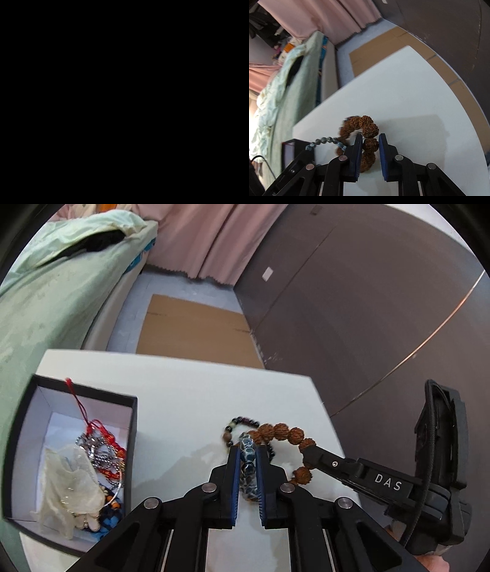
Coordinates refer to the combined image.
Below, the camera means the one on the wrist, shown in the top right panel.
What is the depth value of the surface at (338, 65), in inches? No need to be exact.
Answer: approx. 48 in
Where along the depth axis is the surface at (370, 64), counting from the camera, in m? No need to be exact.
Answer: approx. 0.94 m
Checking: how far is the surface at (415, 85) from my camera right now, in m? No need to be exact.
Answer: approx. 0.16 m
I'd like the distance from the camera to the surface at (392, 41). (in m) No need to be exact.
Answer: approx. 0.94 m
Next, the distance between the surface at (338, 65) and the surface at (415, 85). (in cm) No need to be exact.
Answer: approx. 121 cm
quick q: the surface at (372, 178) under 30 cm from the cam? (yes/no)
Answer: yes
